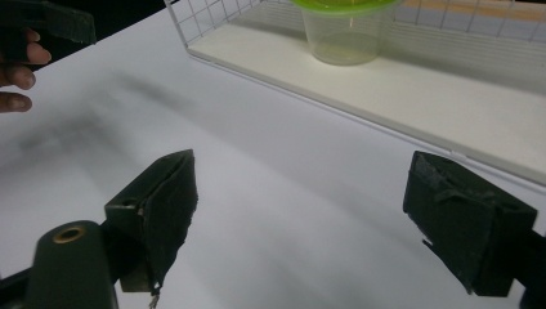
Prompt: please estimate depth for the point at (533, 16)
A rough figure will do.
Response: 30 cm.

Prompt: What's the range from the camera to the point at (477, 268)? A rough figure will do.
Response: 7 cm.

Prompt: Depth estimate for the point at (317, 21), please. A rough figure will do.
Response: 25 cm.

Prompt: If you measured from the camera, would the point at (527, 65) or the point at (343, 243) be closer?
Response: The point at (343, 243).

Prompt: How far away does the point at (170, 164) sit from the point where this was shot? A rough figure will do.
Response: 8 cm.

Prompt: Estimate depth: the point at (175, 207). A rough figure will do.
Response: 8 cm.

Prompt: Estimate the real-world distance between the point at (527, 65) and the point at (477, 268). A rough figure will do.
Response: 26 cm.

